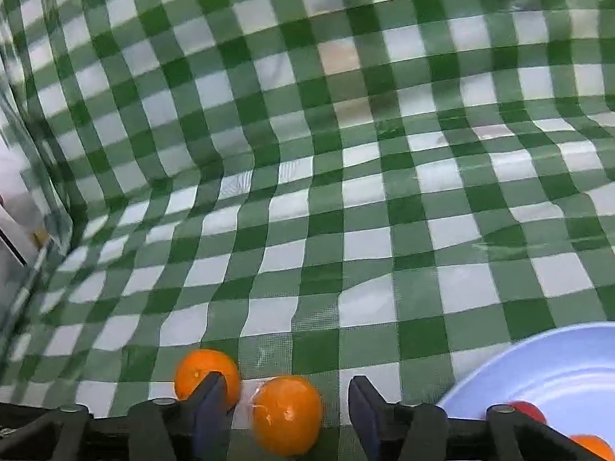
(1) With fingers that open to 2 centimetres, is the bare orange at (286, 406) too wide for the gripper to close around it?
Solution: Yes
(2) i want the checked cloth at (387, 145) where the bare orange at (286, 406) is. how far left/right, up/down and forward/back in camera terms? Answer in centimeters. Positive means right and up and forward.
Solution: [-8.9, -18.3, -16.3]
